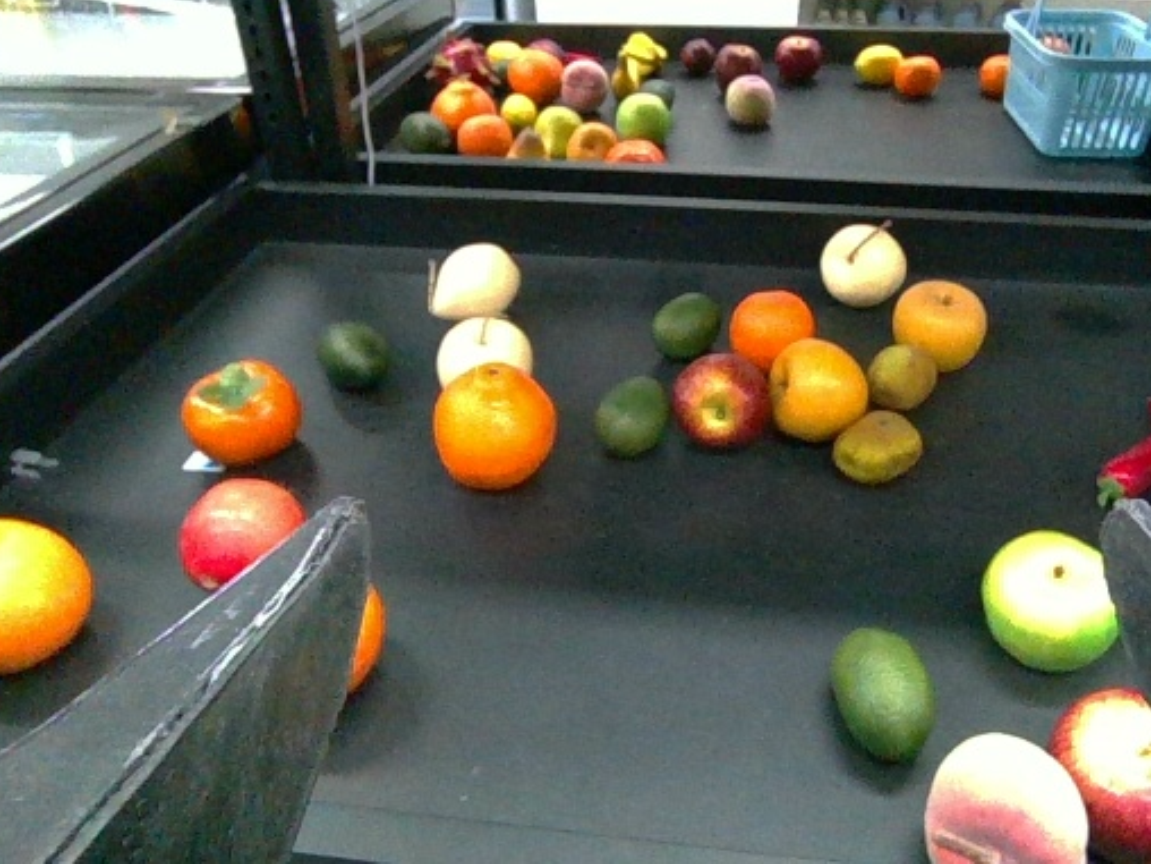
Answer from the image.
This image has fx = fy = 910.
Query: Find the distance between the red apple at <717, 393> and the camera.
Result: approximately 75.9 centimeters
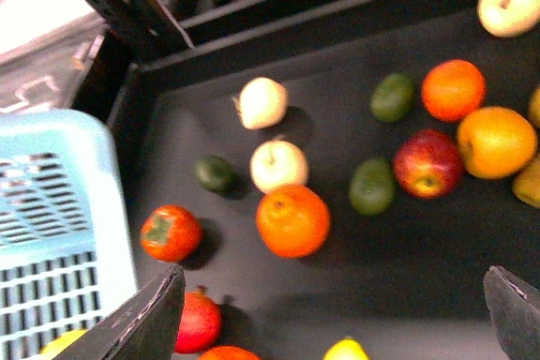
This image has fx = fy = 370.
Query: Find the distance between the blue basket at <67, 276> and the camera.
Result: approximately 41.2 centimeters
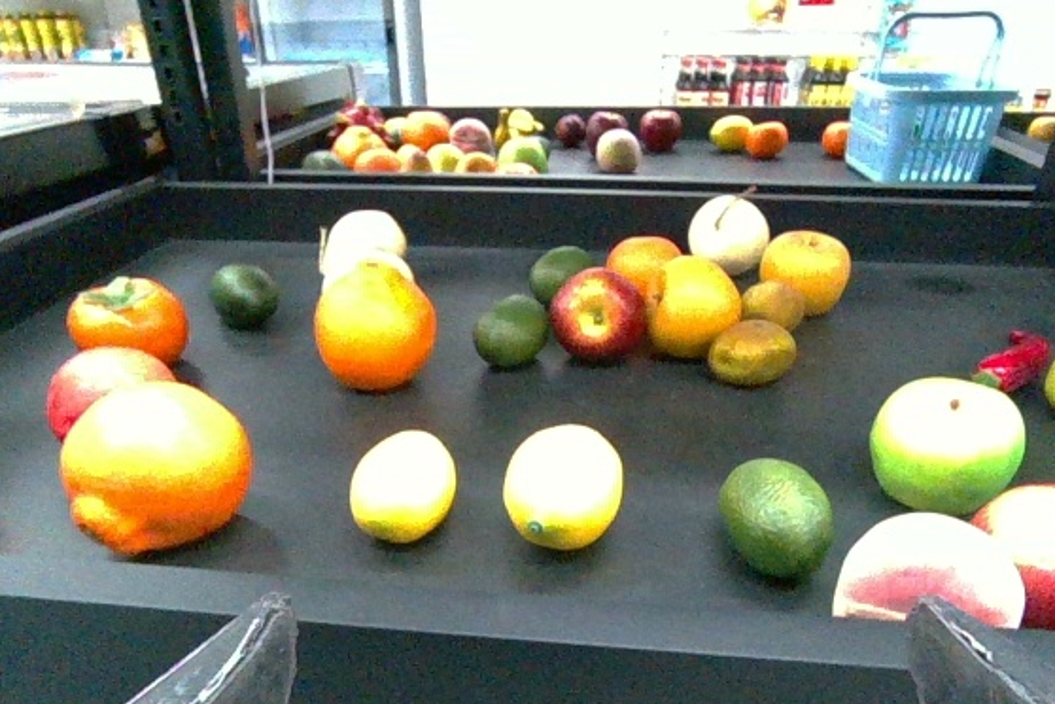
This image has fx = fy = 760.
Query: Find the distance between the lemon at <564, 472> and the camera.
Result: approximately 40.8 centimeters
